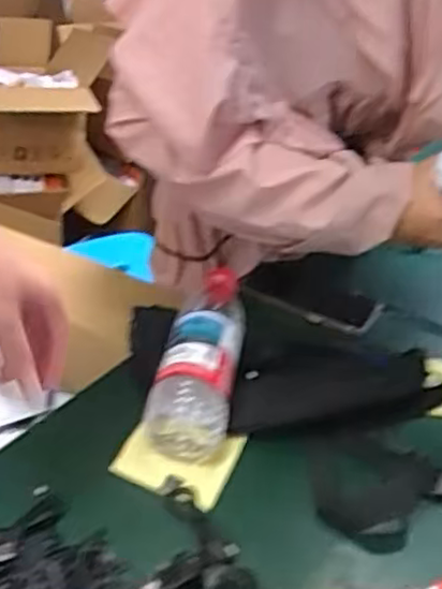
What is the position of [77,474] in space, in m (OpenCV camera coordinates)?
(-0.117, 0.144, 0.588)

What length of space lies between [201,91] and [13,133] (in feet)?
5.054

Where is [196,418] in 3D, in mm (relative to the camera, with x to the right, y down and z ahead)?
(-21, 100, 603)

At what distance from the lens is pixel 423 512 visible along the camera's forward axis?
0.611m

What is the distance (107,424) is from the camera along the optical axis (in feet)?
2.054

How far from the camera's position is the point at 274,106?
62.7cm

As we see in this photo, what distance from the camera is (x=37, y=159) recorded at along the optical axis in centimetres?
198.3

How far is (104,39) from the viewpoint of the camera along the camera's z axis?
2.233 metres

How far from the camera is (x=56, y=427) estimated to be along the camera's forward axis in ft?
2.034

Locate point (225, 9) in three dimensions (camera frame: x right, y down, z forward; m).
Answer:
(0.005, -0.238, 0.571)

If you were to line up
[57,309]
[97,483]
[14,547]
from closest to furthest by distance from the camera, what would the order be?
[57,309] < [14,547] < [97,483]

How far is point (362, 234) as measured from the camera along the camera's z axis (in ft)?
2.126

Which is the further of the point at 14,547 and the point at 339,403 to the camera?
the point at 339,403

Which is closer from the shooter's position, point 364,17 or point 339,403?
point 364,17

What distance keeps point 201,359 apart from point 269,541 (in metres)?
0.147

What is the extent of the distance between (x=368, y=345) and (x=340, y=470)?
18.9 cm

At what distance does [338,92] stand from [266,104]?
9.0 cm

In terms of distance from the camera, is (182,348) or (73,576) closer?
(73,576)

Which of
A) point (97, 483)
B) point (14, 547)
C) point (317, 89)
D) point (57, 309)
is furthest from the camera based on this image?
point (317, 89)

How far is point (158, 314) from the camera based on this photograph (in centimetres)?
73.0

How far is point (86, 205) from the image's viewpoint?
2.137 meters

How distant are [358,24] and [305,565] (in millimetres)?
440

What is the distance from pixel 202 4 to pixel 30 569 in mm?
445
